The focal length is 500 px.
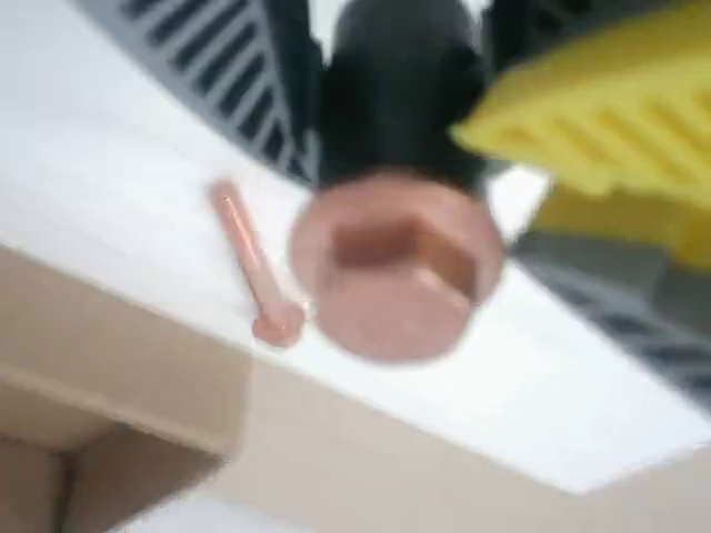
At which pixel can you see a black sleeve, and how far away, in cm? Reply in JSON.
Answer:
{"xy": [401, 94], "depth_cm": 8.5}

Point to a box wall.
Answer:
(112,422)

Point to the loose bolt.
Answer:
(250, 267)

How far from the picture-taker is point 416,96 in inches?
3.31

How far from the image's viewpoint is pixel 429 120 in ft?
0.272

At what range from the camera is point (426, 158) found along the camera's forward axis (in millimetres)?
81
